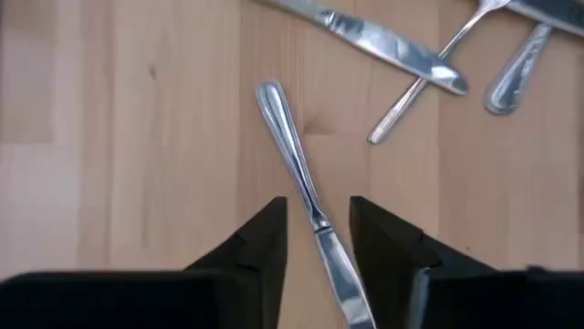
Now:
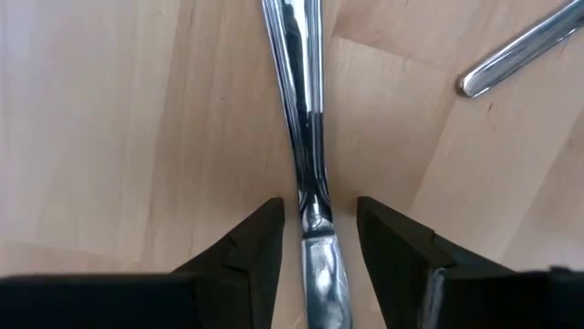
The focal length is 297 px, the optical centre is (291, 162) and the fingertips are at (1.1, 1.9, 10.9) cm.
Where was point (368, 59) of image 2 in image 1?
[322, 140]
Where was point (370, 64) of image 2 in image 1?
[324, 142]
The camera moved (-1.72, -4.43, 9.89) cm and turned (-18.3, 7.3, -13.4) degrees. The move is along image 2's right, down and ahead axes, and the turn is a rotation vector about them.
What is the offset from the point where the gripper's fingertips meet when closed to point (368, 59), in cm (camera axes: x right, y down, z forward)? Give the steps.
Same point in image 1: (322, 140)
Lens distortion: small
Corrected for the turn = (322, 140) rotated by (18.3, -7.3, 13.4) degrees = (301, 44)
Disparity in x = 301 - 368 = -67 px
Pixels from centre = 301 - 291 = 10 px
Depth = (focal length · move right - pixels from centre · move ahead) / disparity = (297 · (-1.72) - 10 · 9.89) / (-67) = (-510.84 - 98.9) / (-67) = -609.74 / (-67) = 9.1 cm
Right of the camera = (x - centre x) · depth / focal length = (368 - 291) · 9.1 / 297 = 2.4 cm
Down from the camera = (y - centre y) · depth / focal length = (59 - 162) · 9.1 / 297 = -3.2 cm
From the fingertips = (right, down, depth) - fingertips = (2.4, -3.2, 9.1) - (1.1, 1.9, 10.9) = (1.3, -5.1, -1.8) cm
Between the fingers? no
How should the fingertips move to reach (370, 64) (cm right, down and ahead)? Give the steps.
Same point in image 1: (324, 142)
Lens distortion: small
Corrected for the turn = (324, 142) rotated by (18.3, -7.3, 13.4) degrees = (303, 47)
Disparity in x = 303 - 370 = -67 px
Pixels from centre = 303 - 291 = 12 px
Depth = (focal length · move right - pixels from centre · move ahead) / disparity = (297 · (-1.72) - 12 · 9.89) / (-67) = (-510.84 - 118.68) / (-67) = -629.52 / (-67) = 9.4 cm
Right of the camera = (x - centre x) · depth / focal length = (370 - 291) · 9.4 / 297 = 2.5 cm
Down from the camera = (y - centre y) · depth / focal length = (64 - 162) · 9.4 / 297 = -3.1 cm
From the fingertips = (right, down, depth) - fingertips = (2.5, -3.1, 9.4) - (1.1, 1.9, 10.9) = (1.4, -5.0, -1.5) cm
Between the fingers? no
